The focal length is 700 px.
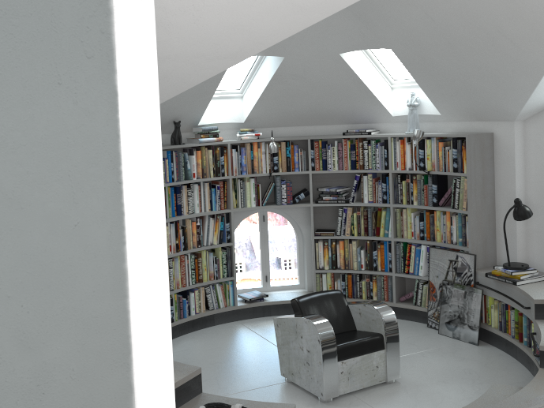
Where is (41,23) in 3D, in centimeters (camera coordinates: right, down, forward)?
(-81, -64, 238)

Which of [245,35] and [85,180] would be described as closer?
[85,180]

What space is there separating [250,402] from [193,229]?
326cm

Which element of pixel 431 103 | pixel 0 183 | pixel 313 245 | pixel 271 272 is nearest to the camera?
pixel 0 183

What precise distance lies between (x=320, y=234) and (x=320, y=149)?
98 centimetres

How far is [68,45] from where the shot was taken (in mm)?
2435

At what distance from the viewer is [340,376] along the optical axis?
5.92 meters

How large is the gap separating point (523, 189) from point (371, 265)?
187 centimetres

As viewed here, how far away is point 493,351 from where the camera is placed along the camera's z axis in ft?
22.8

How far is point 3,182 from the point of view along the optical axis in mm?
2390

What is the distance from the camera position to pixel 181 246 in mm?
7600

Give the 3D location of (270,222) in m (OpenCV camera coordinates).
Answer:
(-0.09, 0.89, 35.18)

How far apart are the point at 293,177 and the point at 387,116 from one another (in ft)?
4.30

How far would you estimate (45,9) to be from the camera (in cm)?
238

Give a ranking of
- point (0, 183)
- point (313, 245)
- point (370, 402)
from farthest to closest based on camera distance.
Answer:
point (313, 245)
point (370, 402)
point (0, 183)

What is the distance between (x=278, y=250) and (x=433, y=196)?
91.8 ft

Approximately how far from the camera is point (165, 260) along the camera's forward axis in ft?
8.85

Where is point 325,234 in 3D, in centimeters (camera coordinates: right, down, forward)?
(61, 35, 815)

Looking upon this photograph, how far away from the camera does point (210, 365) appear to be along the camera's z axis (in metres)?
6.75

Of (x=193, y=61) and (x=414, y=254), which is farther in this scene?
(x=414, y=254)

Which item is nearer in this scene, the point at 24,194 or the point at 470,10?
the point at 24,194

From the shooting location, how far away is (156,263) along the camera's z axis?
2.68 meters

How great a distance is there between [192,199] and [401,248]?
7.80 feet
